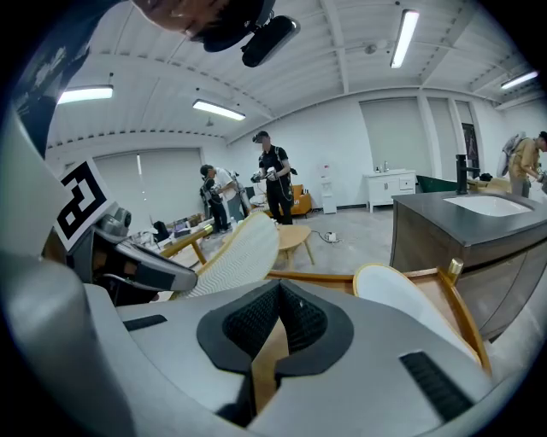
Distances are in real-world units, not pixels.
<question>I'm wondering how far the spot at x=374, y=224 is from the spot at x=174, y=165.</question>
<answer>4.51m</answer>
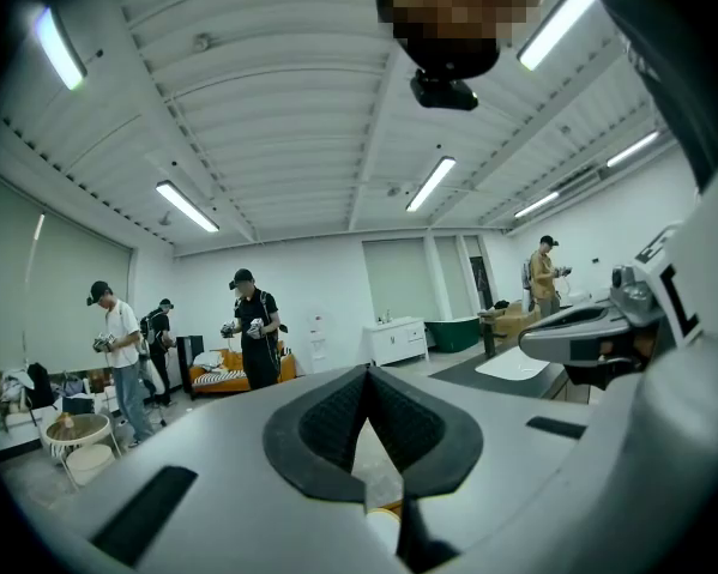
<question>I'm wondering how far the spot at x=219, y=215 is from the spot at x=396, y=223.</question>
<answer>3.19m</answer>
